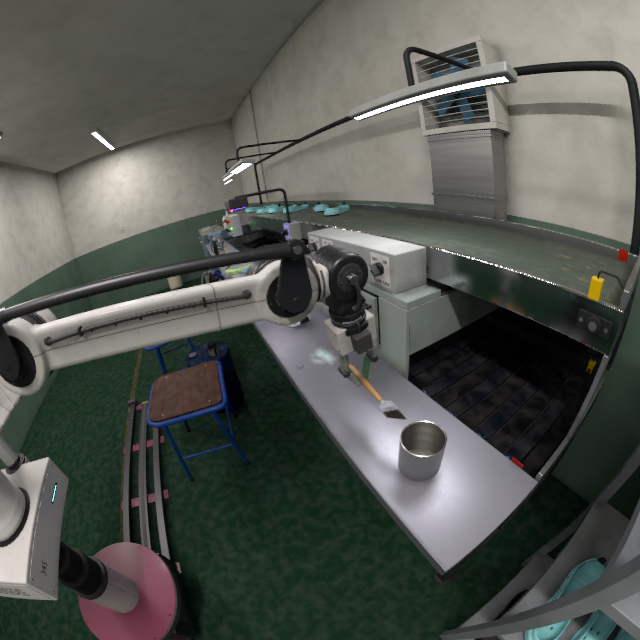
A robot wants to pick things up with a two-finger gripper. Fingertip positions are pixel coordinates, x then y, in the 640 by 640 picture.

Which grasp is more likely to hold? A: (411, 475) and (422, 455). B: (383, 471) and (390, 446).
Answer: A

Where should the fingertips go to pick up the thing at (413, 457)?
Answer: [[395, 455], [444, 463]]

